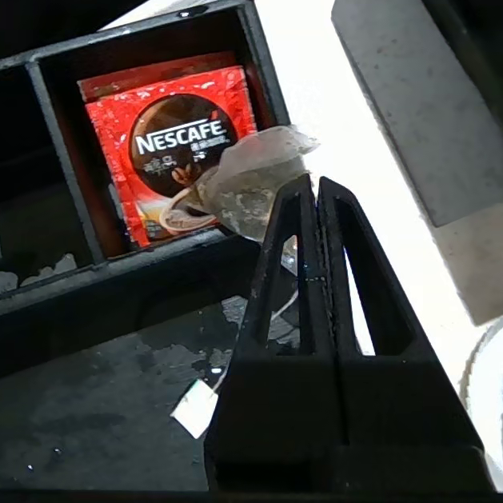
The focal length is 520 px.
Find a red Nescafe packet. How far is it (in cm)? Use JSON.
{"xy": [168, 124], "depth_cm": 20.9}
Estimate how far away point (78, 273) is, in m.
0.18
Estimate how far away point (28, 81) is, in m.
0.19
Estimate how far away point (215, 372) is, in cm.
23.9
